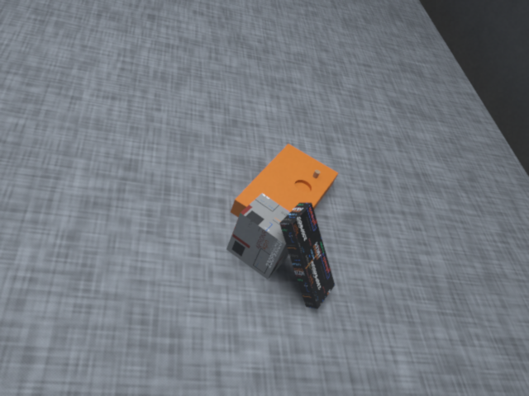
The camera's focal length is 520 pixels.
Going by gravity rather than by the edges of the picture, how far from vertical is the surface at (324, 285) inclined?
approximately 39 deg
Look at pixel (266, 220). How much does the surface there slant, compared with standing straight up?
approximately 90 deg
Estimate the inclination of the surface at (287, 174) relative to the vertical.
approximately 90 deg
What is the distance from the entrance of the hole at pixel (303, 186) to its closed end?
approximately 0.5cm
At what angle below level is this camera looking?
approximately 43 deg
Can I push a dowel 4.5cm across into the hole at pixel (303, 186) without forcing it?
no
